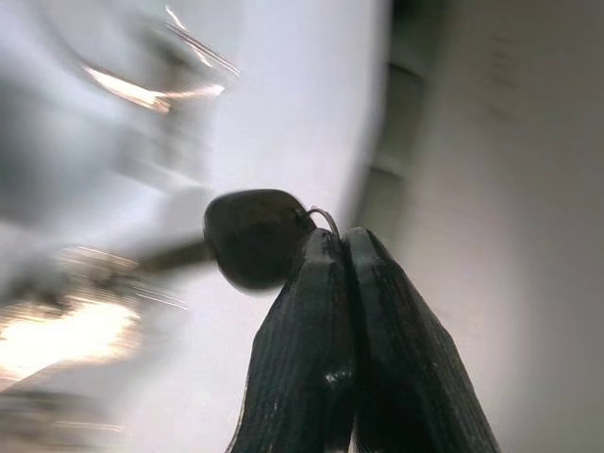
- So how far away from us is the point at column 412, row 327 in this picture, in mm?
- about 65 millimetres
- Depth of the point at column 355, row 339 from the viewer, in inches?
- about 2.6 inches
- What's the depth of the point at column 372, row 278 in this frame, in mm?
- about 73 millimetres
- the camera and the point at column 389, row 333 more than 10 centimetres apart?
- no
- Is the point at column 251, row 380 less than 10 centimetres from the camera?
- yes
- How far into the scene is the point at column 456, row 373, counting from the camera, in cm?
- about 6.3 centimetres
